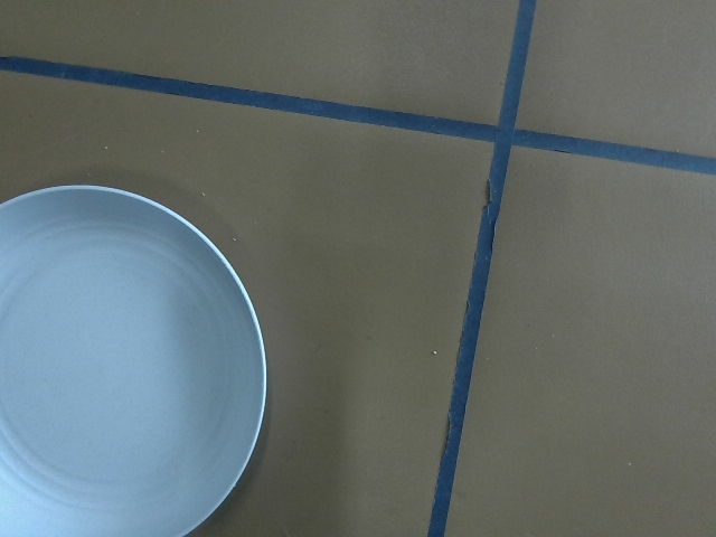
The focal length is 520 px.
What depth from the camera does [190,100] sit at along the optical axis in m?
0.333

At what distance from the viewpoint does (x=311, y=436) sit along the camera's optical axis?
331 mm

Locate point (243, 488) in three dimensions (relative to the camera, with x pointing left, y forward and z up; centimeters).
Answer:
(7.5, 33.4, -14.3)

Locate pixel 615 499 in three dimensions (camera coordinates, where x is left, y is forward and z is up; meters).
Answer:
(-0.159, 0.321, -0.145)

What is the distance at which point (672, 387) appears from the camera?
31.8cm

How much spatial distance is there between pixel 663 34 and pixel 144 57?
32.6 cm

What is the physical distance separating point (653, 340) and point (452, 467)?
5.79 inches

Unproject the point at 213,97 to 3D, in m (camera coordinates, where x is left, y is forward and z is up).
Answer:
(0.094, 0.332, 0.108)

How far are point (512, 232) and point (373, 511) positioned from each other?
198 millimetres

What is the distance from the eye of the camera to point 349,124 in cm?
32.7

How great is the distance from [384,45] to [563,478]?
293 mm

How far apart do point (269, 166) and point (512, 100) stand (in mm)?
158

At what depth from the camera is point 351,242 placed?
0.328 meters

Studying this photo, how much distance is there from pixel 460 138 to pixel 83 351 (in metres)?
0.277

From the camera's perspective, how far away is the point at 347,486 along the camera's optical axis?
0.330 metres

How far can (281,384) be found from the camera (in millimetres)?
332

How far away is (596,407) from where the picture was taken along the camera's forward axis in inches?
12.63

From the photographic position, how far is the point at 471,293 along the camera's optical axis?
0.324 metres
